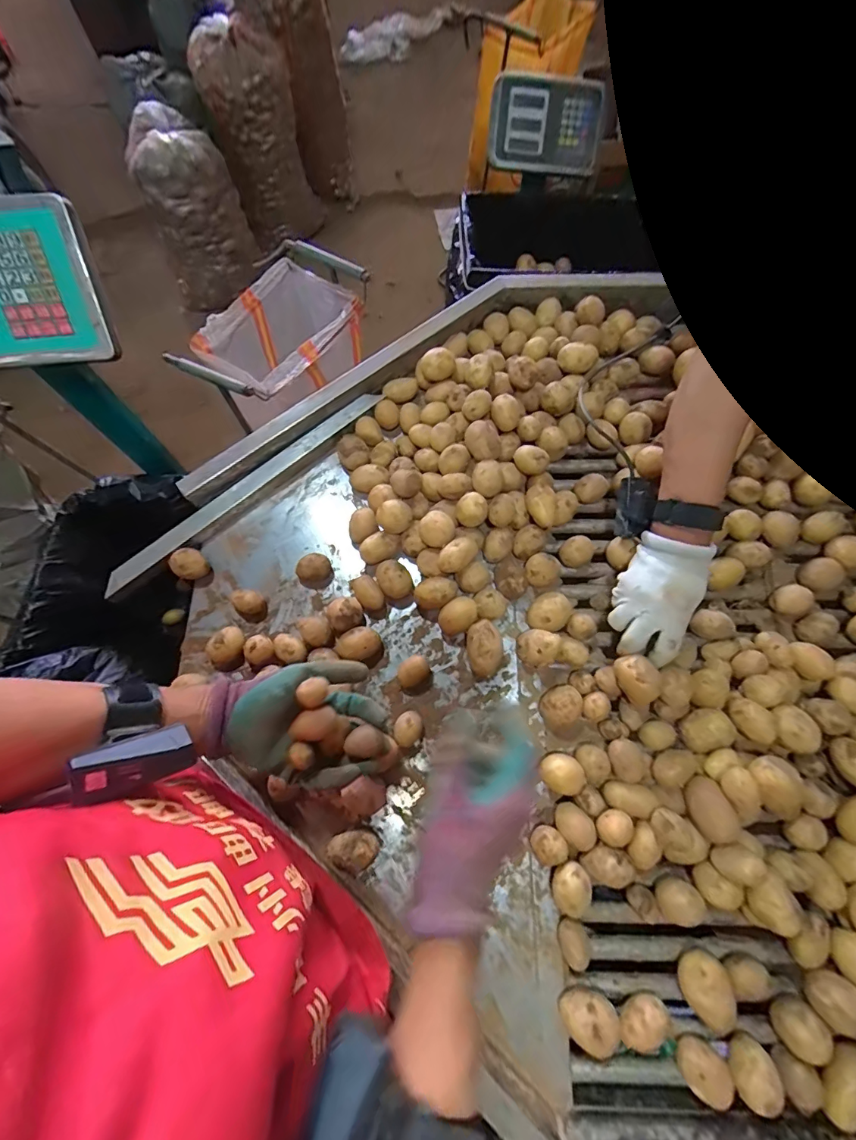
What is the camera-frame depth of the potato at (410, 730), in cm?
48.6
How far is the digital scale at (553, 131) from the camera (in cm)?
92.6
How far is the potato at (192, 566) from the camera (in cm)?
55.5
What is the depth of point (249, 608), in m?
0.529
